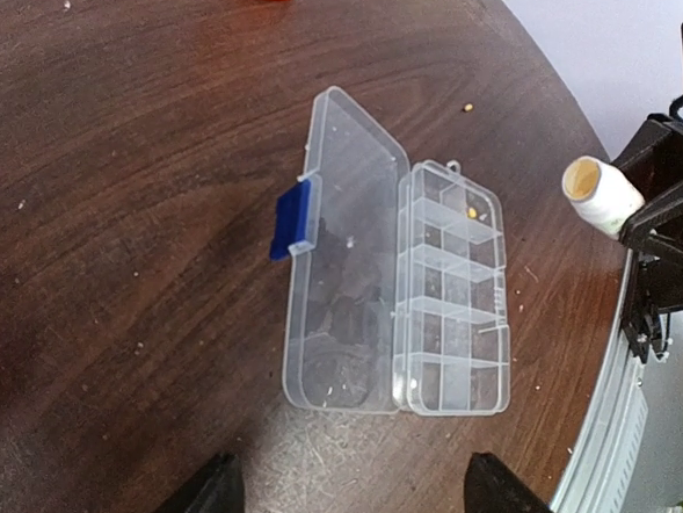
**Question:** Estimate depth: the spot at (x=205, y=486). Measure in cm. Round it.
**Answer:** Around 7 cm.

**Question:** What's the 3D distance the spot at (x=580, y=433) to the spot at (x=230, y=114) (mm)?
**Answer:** Around 318 mm.

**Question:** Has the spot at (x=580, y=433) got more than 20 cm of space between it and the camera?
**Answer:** Yes.

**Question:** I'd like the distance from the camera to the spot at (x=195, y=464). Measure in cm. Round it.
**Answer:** Around 12 cm.

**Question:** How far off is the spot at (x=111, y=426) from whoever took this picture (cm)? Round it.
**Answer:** Around 11 cm.

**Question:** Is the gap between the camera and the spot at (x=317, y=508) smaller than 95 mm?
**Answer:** No.

